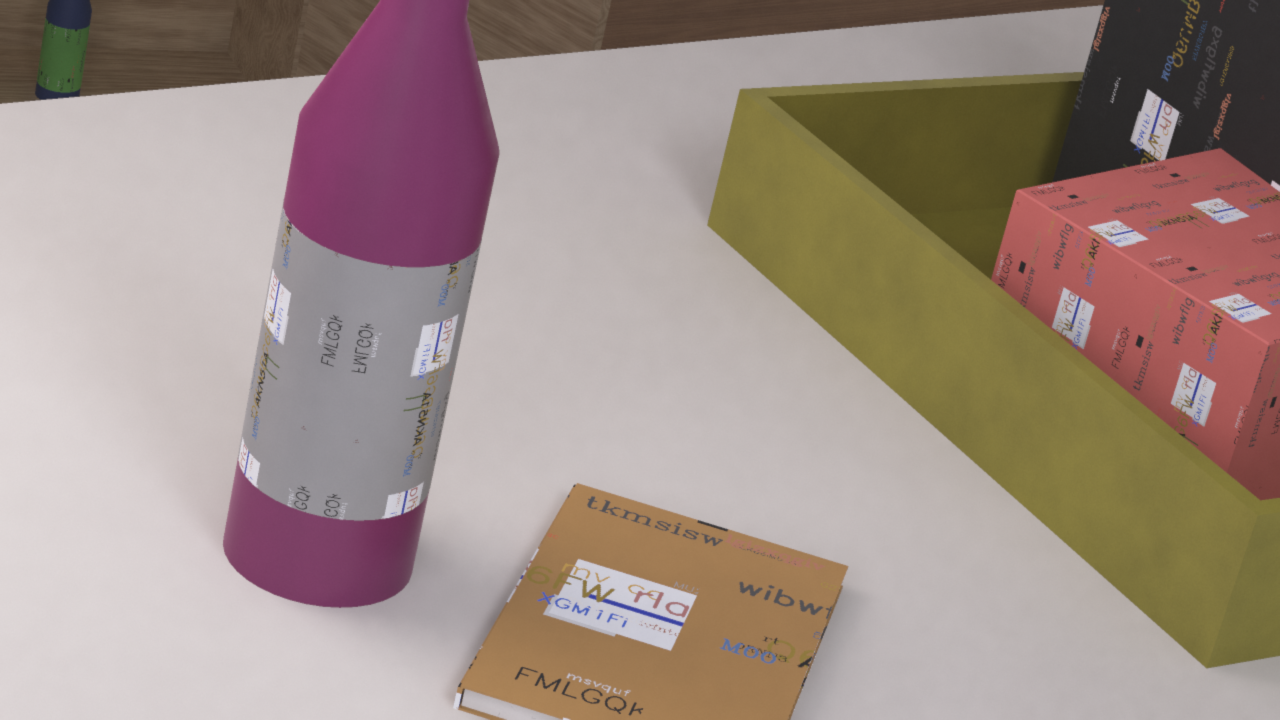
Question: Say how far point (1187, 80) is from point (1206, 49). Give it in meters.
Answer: approximately 0.02 m

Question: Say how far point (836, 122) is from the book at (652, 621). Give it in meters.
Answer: approximately 0.43 m

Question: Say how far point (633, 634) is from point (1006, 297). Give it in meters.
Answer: approximately 0.29 m

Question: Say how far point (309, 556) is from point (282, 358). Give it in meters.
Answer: approximately 0.08 m

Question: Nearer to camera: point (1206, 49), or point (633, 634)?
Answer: point (633, 634)

